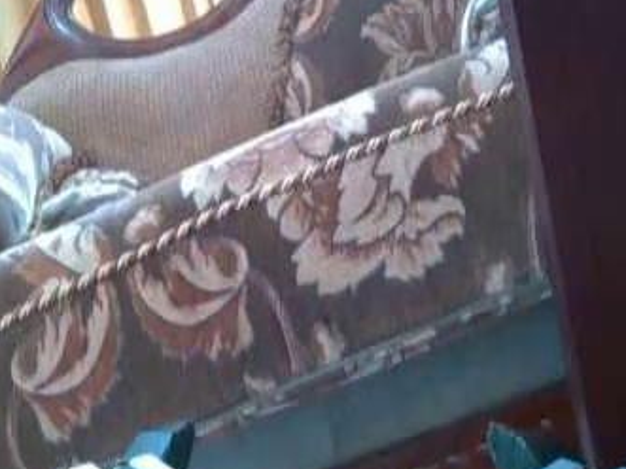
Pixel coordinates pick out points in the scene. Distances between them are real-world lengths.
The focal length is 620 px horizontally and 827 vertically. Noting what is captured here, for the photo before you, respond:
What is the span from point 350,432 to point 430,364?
11.8 centimetres

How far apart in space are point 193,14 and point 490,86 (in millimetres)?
1729

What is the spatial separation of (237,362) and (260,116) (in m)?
0.90

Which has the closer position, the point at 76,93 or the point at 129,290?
the point at 129,290

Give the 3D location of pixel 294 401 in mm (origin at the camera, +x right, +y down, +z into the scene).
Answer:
(-21, 138, 675)

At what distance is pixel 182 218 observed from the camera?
0.68 meters

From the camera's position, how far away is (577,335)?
14.49 inches

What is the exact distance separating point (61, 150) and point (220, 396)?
37.96 inches

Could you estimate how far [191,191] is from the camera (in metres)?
0.69

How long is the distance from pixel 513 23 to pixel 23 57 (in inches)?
62.57

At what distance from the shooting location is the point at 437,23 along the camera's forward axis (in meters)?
1.21

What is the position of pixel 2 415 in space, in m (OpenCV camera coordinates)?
(-0.348, 0.152, 0.680)

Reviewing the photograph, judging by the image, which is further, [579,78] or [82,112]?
[82,112]

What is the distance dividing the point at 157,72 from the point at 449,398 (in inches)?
43.05

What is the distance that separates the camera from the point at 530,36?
0.35m

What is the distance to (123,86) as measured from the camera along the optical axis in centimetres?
156.8

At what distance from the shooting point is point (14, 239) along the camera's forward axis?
3.284 ft

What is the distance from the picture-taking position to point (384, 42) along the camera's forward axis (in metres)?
1.22

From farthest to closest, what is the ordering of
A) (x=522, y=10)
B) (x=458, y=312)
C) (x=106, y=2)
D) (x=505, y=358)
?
(x=106, y=2), (x=505, y=358), (x=458, y=312), (x=522, y=10)

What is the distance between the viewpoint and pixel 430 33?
120.9 cm

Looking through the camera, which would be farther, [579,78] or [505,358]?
[505,358]

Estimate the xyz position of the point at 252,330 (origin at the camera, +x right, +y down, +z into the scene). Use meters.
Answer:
(-0.065, 0.077, 0.660)

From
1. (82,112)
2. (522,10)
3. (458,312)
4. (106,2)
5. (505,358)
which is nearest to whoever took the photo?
(522,10)
